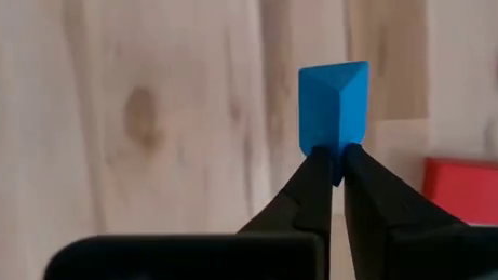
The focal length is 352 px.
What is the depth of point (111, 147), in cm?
18.4
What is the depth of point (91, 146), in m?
0.18
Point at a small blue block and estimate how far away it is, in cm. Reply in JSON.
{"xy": [333, 105], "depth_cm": 10.0}
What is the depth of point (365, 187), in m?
0.08
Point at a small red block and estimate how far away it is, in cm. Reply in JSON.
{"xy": [485, 191], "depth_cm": 18.3}
